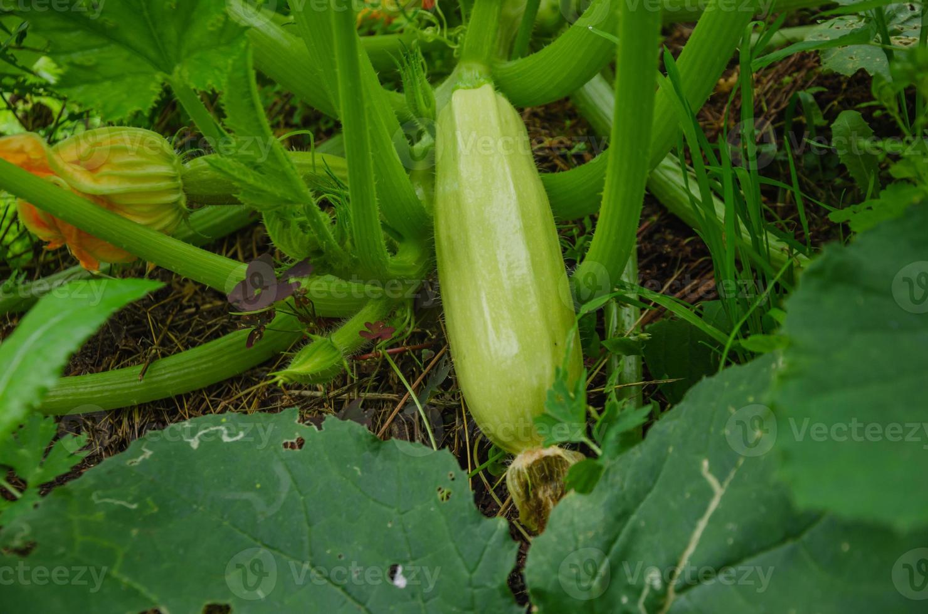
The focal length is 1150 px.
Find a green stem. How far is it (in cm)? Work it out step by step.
Location: (200, 359)
Endpoints: (42, 412), (370, 292)
Apparent size = sqrt((370 - 42)^2 + (412 - 292)^2) = 349 px
Real size ≈ 20.3 cm
Distance = focal length * real size / apparent size = 1150 * 20.3 / 349 = 66.9 cm
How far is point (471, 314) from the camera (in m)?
0.574
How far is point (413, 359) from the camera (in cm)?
66.0
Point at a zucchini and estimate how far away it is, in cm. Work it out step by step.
Location: (501, 270)
Endpoints: (475, 88), (535, 522)
Apparent size = sqrt((535 - 475)^2 + (522 - 88)^2) = 438 px
Real size ≈ 22.1 cm
Distance = focal length * real size / apparent size = 1150 * 22.1 / 438 = 58.0 cm
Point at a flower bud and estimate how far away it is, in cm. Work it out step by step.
Location: (125, 173)
Endpoints: (59, 143), (185, 202)
Apparent size = sqrt((185 - 59)^2 + (202 - 143)^2) = 139 px
Real size ≈ 7.4 cm
Distance = focal length * real size / apparent size = 1150 * 7.4 / 139 = 61.2 cm
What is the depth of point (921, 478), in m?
0.380
